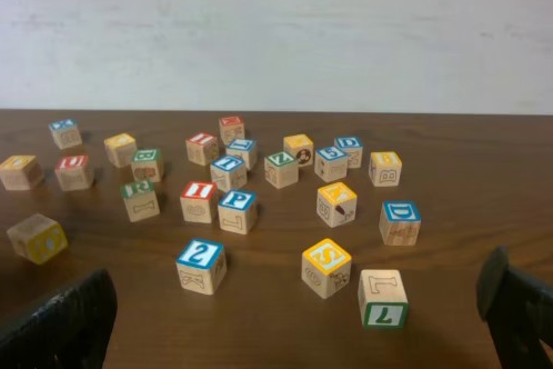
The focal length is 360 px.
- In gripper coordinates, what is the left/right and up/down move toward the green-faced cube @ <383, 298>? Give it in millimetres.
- Go 63 millimetres right and 118 millimetres down.
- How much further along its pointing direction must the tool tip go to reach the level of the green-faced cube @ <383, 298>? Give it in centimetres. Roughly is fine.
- 12 centimetres in the pointing direction.
